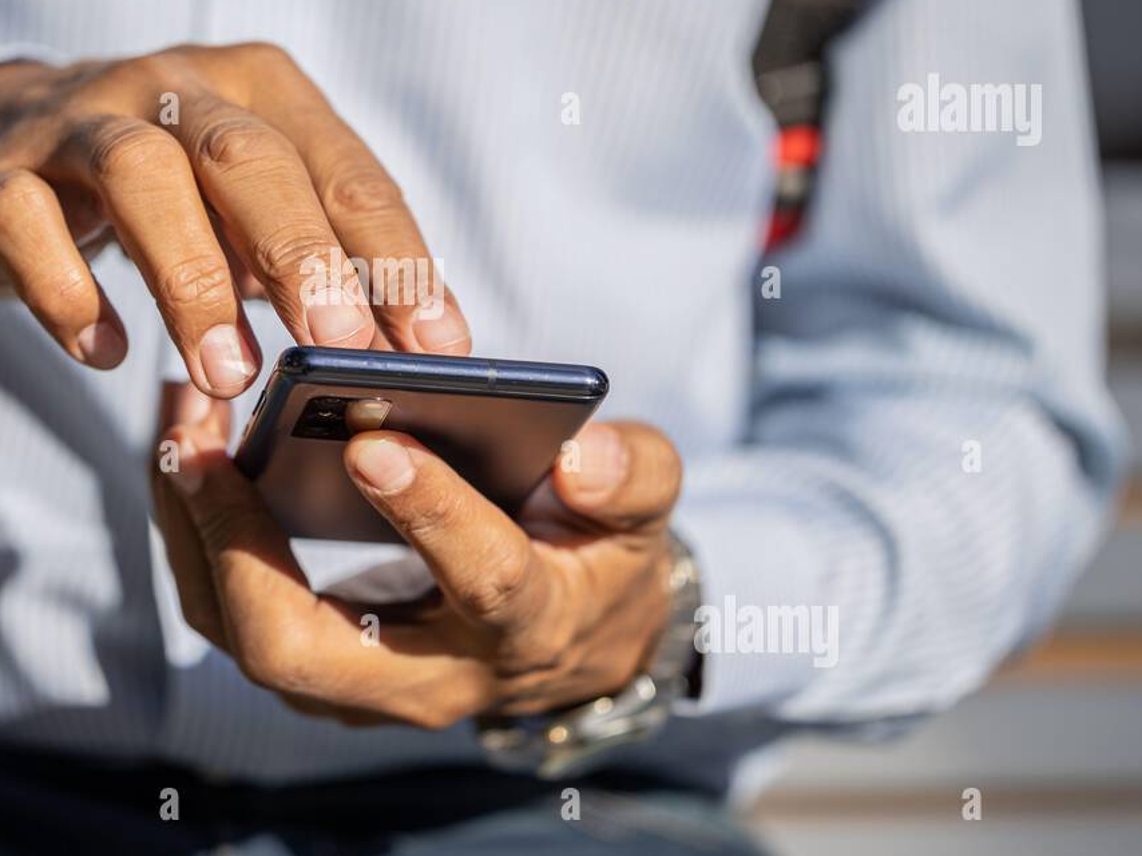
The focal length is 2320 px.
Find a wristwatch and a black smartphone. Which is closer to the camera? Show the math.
Wristwatch: pixel (614, 709), depth ≈ 62.4 cm
Black smartphone: pixel (416, 403), depth ≈ 48.8 cm
Comparison: 48.8 < 62.4
Answer: black smartphone
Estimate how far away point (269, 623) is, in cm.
53.9
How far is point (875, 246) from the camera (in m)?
0.72
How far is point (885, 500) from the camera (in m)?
0.69
